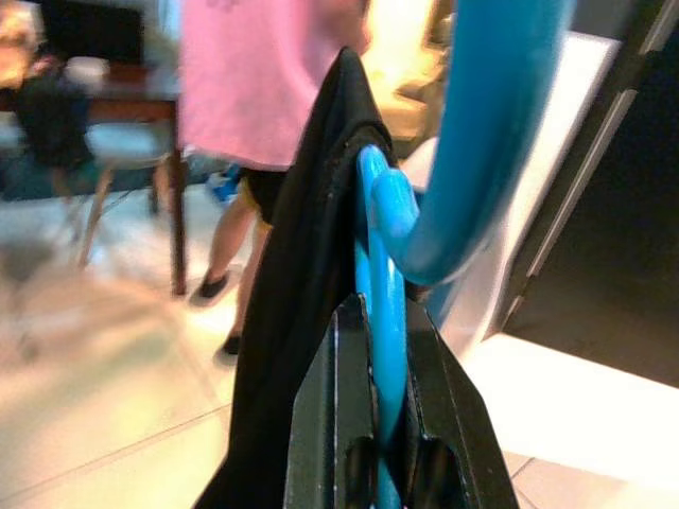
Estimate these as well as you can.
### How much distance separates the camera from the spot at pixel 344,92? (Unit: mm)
Seen from the camera, the spot at pixel 344,92 lies at a depth of 142 mm.

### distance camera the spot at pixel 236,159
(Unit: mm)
The depth of the spot at pixel 236,159 is 916 mm.

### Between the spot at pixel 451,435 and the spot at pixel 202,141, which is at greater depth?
Measured from the camera, the farther of the spot at pixel 451,435 and the spot at pixel 202,141 is the spot at pixel 202,141.

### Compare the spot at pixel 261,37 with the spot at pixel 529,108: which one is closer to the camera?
Between the spot at pixel 261,37 and the spot at pixel 529,108, the one closer to the camera is the spot at pixel 529,108.

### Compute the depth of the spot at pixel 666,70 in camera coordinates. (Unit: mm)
The picture puts the spot at pixel 666,70 at a depth of 889 mm.

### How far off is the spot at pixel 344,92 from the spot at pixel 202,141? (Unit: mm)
Between the spot at pixel 202,141 and the spot at pixel 344,92, the distance is 849 mm.

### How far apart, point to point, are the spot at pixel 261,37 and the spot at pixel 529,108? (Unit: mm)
A straight line from the spot at pixel 261,37 to the spot at pixel 529,108 would be 853 mm long.

